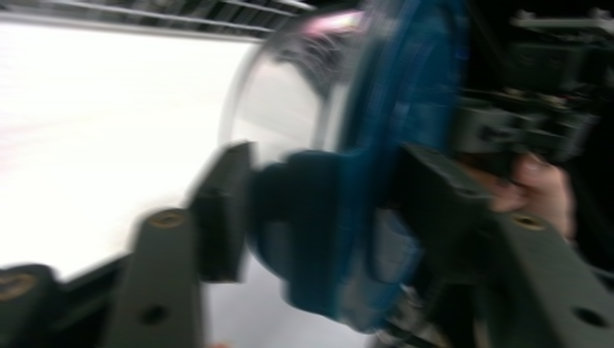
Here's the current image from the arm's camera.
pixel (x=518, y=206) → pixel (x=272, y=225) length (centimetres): 24
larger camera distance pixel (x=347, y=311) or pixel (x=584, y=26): pixel (x=584, y=26)
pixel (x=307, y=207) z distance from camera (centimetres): 9
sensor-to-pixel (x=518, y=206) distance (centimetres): 26
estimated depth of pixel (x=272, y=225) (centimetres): 10
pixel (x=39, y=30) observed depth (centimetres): 18
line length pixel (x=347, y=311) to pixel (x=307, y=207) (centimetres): 4
